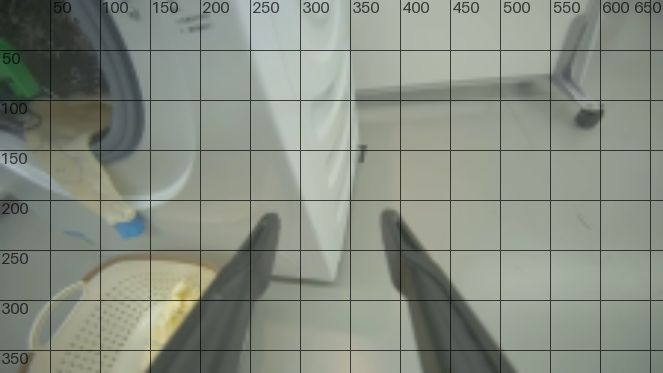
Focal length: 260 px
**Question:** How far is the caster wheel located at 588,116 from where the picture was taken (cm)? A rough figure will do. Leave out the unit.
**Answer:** 64

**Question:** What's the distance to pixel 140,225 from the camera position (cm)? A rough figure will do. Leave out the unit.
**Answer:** 39

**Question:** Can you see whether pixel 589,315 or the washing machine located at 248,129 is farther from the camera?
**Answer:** pixel 589,315

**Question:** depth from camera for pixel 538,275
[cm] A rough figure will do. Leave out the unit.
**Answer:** 43

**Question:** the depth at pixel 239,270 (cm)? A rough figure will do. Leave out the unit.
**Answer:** 8

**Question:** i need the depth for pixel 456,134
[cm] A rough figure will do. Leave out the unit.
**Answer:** 74

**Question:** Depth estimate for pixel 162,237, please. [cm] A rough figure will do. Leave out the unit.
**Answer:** 44

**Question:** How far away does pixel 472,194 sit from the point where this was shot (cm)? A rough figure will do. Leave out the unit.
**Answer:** 57

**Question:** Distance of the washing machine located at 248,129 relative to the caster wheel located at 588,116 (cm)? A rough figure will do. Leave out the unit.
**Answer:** 86

